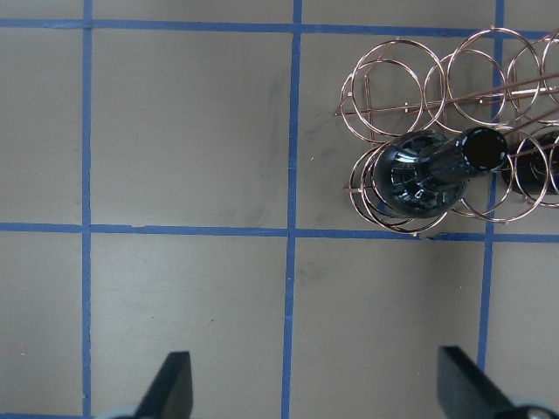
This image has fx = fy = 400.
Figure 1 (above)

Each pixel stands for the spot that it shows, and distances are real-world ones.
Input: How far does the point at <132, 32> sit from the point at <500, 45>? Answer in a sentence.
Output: Taking depth into account, the point at <500, 45> and the point at <132, 32> are 42.9 centimeters apart.
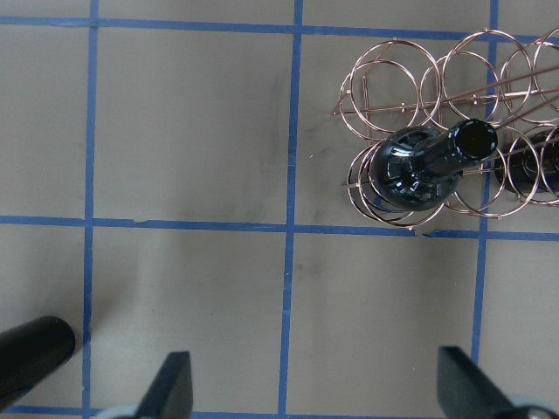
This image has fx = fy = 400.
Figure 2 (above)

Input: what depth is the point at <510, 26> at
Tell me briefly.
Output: The point at <510, 26> sits 48.5 centimeters from the camera.
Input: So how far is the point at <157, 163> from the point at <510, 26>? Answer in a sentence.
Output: The vector from the point at <157, 163> to the point at <510, 26> has a length of 45.8 centimeters.
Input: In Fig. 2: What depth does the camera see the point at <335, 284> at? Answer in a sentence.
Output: The z-distance from the camera to the point at <335, 284> is 49.8 centimeters.
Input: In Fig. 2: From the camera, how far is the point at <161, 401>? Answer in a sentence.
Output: The point at <161, 401> has a depth from the camera of 11.2 centimeters.
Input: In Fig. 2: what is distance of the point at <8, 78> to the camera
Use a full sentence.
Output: The distance between the camera and the point at <8, 78> comes out to 48.1 centimeters.
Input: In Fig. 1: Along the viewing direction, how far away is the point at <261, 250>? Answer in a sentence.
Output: In camera coordinates, the point at <261, 250> has a depth of 48.4 centimeters.
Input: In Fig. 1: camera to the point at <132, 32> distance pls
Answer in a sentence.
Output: The distance from the camera to the point at <132, 32> is 46.7 centimeters.
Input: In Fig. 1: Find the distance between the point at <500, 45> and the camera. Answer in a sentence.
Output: The distance from the camera to the point at <500, 45> is 47.1 centimeters.
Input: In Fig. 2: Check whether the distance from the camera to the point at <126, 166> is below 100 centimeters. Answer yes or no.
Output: yes
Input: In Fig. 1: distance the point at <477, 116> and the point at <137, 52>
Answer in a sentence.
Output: As the crow flies, the point at <477, 116> to the point at <137, 52> is 40.5 centimeters.
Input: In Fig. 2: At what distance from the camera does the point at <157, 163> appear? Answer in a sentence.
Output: Along the camera's viewing axis, the point at <157, 163> is 48.9 centimeters out.
